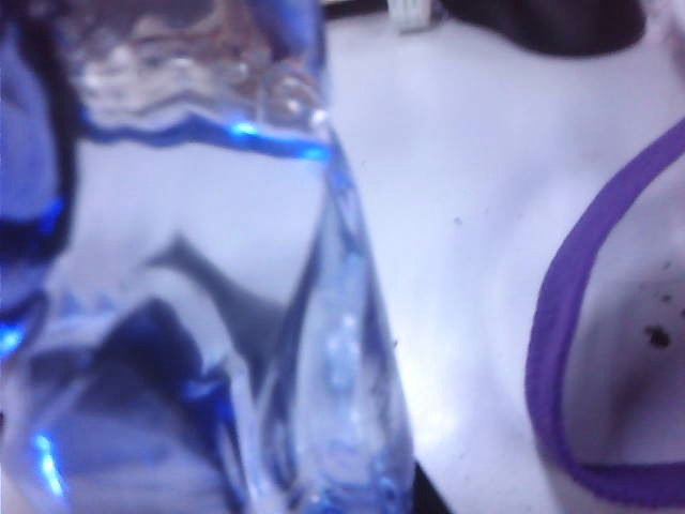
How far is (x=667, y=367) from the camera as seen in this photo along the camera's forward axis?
0.390 ft

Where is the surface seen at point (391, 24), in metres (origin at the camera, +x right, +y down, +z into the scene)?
(0.028, -0.152, 0.321)

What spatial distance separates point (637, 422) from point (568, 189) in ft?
0.291

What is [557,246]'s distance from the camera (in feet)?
0.509

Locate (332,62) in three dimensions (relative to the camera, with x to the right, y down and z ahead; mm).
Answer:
(-10, -119, 301)

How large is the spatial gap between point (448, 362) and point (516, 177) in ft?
0.282

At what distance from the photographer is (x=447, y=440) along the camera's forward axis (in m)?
0.117

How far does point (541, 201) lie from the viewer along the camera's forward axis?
17.2 centimetres

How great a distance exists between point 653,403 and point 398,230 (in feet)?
0.306

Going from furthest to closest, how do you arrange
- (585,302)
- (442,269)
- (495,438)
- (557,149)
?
(557,149) → (442,269) → (585,302) → (495,438)

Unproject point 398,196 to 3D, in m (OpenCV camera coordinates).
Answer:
(0.020, -0.023, 0.191)

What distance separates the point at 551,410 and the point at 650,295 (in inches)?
1.85

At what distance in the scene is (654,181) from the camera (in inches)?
6.56

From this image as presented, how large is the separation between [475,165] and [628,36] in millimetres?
113

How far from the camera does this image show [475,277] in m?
0.153

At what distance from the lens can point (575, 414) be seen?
0.379 feet

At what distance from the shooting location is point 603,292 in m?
0.139

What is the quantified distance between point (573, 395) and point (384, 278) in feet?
0.214

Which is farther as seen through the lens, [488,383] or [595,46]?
[595,46]

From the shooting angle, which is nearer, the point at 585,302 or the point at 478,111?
the point at 585,302

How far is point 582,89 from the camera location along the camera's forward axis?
0.220m

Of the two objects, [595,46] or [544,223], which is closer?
[544,223]

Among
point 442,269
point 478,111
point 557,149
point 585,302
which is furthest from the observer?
point 478,111
